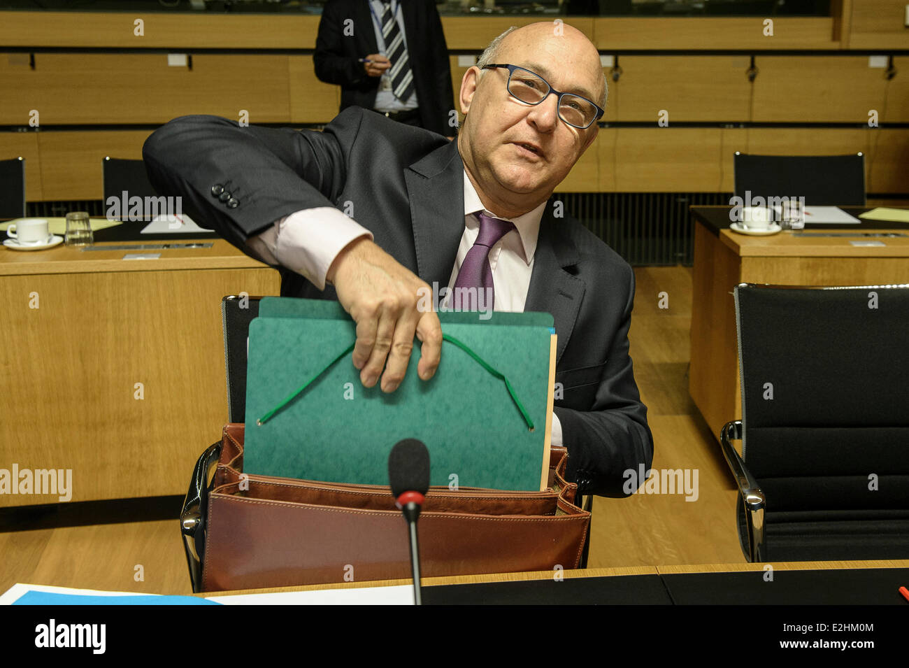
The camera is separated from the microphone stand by 1.05 meters.
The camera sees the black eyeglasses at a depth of 1.55 meters.
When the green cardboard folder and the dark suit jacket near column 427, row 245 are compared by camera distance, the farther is the dark suit jacket.
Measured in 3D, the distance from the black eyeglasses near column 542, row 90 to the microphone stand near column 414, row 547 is 0.68 meters.
